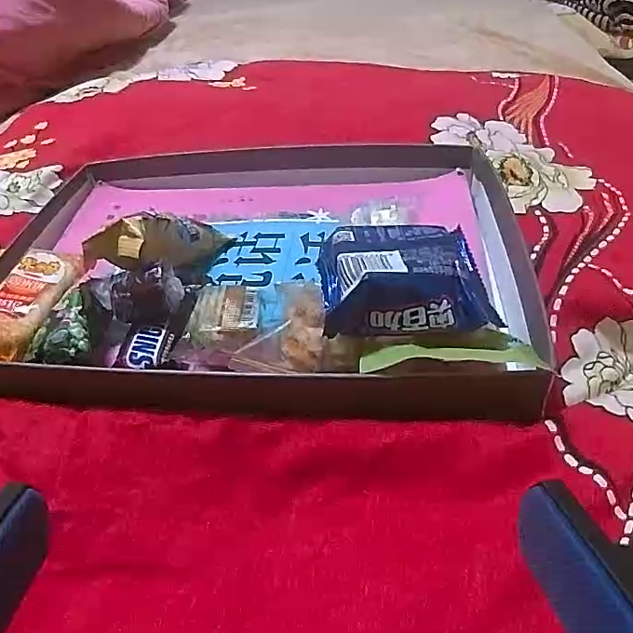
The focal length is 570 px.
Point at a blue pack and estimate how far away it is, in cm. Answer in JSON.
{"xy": [389, 280], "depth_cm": 21.7}
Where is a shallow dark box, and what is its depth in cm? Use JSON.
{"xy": [504, 394], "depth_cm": 21.5}
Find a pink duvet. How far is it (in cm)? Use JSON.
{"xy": [12, 33], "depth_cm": 70.8}
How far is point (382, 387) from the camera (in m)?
0.219
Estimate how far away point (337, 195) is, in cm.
39.1
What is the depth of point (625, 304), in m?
0.262
